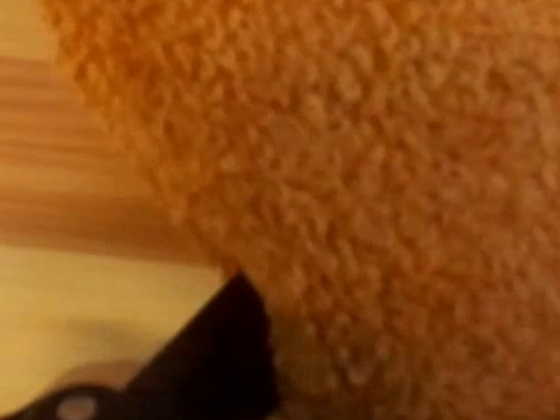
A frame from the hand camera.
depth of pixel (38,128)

About 15.3 cm.

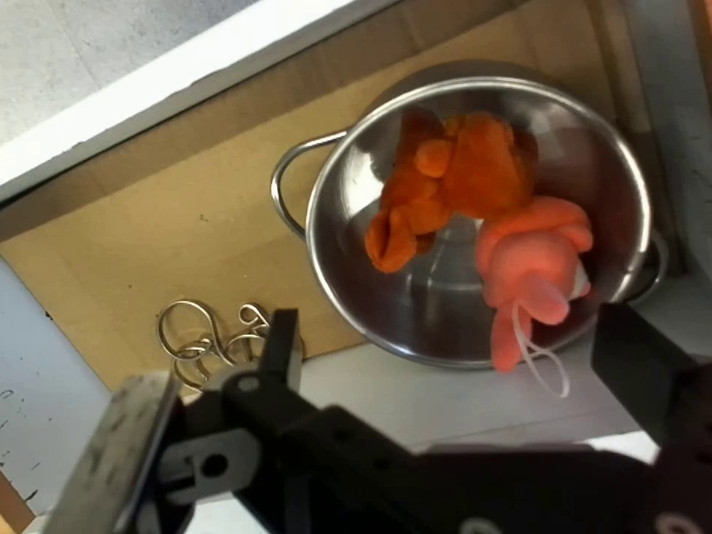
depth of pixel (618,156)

About 17.7 cm.

